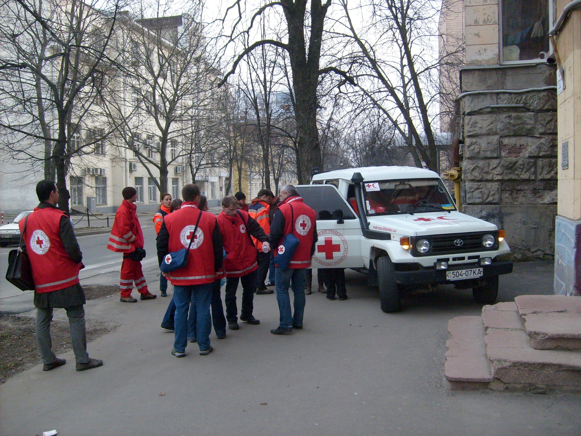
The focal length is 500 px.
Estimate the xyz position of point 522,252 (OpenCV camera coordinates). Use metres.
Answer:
(4.70, 0.71, 10.09)

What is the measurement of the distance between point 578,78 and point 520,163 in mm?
4417

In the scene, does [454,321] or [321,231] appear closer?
[454,321]

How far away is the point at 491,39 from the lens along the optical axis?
33.4 feet

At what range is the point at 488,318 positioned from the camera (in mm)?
5531

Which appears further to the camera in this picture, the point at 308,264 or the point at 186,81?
the point at 186,81

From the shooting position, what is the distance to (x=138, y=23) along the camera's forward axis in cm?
1448

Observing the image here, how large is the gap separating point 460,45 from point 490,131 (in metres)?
5.86

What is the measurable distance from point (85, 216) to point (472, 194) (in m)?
32.7

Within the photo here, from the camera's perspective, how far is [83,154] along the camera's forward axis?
534 inches

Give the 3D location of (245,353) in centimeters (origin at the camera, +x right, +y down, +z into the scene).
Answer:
(-50, 150, 551)

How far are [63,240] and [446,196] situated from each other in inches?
229

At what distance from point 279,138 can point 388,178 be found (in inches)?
975

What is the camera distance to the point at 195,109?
1147 inches

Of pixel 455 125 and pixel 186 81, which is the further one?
pixel 186 81

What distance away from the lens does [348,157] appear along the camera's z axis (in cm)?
3334

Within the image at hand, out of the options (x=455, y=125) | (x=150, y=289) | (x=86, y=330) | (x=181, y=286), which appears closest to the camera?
(x=181, y=286)

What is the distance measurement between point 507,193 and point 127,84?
8263 mm

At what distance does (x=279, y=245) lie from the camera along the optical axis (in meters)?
6.11

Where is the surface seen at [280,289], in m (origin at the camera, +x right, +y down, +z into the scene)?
(-0.12, 0.88, 6.12)

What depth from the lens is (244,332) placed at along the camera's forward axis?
21.0 ft

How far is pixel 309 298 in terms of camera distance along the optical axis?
8375 millimetres

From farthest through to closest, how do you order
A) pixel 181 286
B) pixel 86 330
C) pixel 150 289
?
pixel 150 289
pixel 86 330
pixel 181 286
